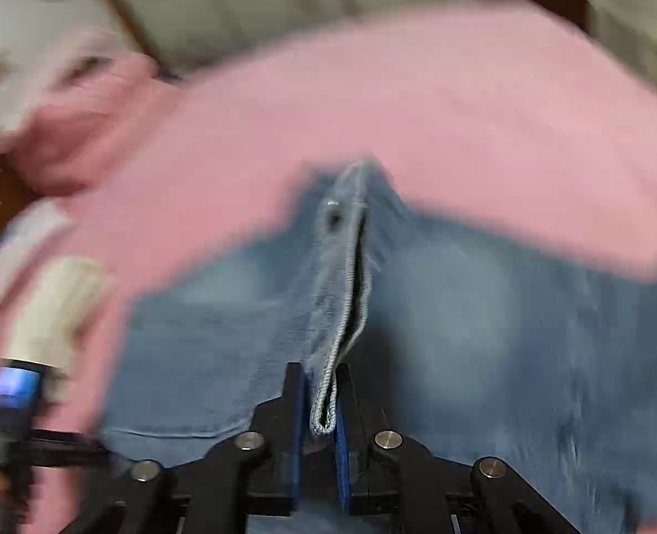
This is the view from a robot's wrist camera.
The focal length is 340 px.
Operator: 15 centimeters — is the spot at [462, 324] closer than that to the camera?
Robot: no
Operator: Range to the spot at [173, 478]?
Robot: 6.4 centimeters
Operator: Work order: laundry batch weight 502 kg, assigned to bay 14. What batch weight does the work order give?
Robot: The work order gives a batch weight of 502 kg.
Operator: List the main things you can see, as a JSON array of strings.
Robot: ["black gripper", "blue denim garment", "pink fabric surface", "bunched pink cloth", "off-white item at the left", "dark device with a lit blue screen"]
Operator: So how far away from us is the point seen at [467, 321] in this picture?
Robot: 26.2 centimeters
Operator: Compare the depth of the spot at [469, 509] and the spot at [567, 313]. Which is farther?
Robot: the spot at [567, 313]
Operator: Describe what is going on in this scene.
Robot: A black two-jaw gripper is pinching the edge of a faded blue denim garment and lifting it into a fold. The garment lies on a pink fabric surface, with some bunched pink cloth and pale items off to the left. Part of a dark device with a glowing blue screen shows at the left edge.
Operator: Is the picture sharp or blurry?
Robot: Mostly blurry, sharper near the gripper
